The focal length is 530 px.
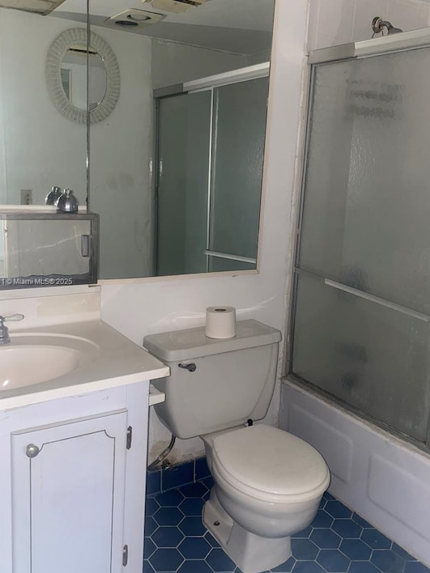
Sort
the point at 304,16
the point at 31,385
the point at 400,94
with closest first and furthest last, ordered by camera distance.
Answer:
the point at 31,385 < the point at 400,94 < the point at 304,16

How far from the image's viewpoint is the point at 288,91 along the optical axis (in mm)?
2181

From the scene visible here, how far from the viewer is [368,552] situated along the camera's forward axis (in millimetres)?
1910

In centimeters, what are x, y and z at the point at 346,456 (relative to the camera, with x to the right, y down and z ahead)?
(52, 67, 211)

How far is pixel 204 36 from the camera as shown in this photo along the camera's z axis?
2077 millimetres

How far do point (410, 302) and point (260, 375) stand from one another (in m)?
0.63

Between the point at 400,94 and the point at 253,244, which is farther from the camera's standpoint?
the point at 253,244

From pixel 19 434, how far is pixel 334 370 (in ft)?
4.26

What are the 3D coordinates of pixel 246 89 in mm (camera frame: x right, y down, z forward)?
(128, -800, 2153)

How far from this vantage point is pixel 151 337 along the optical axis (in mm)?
1997

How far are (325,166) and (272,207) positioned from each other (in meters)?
0.27

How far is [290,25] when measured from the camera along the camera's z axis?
212 cm

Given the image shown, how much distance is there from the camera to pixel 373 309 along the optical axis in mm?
1980

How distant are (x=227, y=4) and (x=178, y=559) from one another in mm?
2063

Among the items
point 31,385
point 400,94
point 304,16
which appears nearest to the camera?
point 31,385

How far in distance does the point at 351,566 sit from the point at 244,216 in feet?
4.51

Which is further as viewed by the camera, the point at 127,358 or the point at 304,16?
the point at 304,16

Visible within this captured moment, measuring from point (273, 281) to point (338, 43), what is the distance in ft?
3.40

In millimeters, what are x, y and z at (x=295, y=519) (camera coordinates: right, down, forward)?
(252, 727, 1659)

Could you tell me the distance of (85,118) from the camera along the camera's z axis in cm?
186

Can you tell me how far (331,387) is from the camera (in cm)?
221

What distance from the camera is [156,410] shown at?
1988mm

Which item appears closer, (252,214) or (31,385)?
(31,385)
